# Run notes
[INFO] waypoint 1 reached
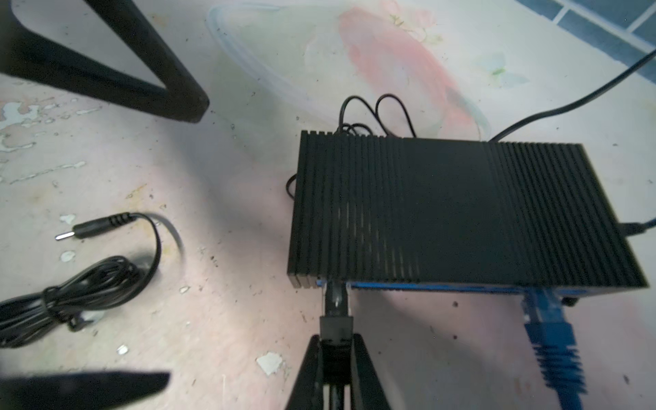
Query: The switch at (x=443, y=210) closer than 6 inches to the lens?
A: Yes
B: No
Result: A
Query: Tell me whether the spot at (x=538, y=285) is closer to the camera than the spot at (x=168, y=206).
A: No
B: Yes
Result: B
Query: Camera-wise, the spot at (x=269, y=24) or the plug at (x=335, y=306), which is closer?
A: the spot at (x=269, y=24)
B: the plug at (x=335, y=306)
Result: B
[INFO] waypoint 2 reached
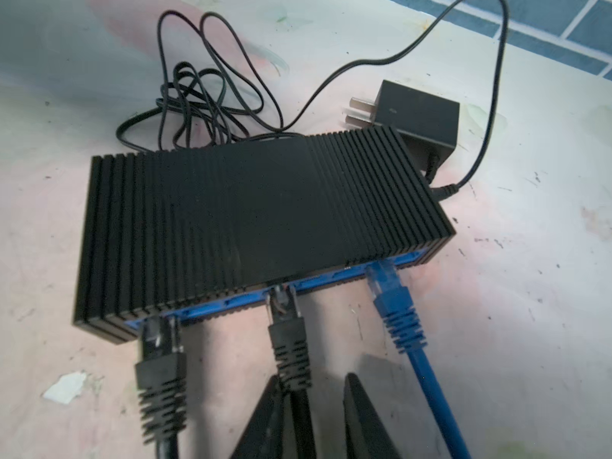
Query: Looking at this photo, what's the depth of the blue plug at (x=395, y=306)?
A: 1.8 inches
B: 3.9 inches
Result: B
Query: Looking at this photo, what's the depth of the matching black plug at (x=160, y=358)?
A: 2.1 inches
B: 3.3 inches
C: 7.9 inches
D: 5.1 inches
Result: B
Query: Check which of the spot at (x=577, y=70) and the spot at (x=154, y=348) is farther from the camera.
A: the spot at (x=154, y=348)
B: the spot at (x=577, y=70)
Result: B
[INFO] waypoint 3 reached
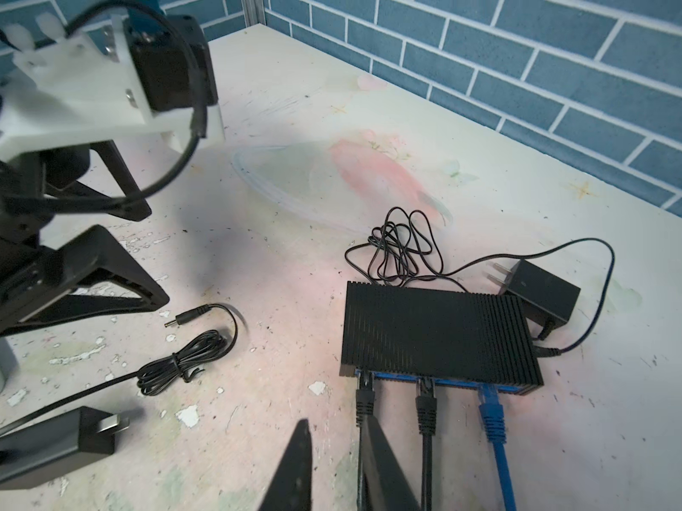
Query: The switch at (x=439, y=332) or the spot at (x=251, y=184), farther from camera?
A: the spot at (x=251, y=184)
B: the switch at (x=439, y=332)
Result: A
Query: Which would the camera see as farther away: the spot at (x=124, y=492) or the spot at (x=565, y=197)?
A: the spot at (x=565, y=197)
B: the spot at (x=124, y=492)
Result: A
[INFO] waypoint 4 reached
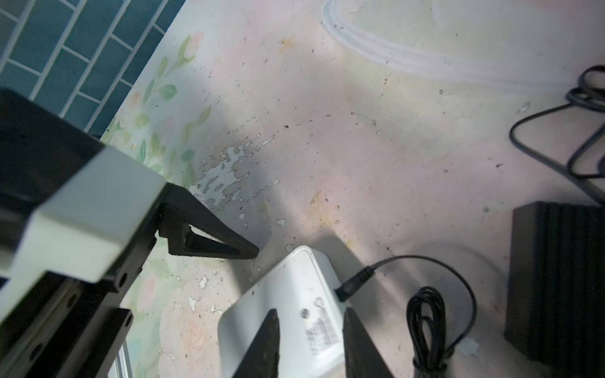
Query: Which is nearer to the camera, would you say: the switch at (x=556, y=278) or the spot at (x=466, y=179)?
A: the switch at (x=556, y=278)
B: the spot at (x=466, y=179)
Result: A
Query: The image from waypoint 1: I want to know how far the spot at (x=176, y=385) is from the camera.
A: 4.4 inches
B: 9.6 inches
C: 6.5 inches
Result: A
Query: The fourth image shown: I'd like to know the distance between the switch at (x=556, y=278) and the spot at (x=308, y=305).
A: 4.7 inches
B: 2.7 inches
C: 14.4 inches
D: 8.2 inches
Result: A
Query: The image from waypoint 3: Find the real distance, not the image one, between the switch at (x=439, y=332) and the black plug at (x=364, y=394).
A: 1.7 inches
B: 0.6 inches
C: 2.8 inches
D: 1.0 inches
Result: C
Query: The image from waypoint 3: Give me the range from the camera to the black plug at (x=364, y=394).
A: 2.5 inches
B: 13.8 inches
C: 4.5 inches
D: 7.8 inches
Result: D
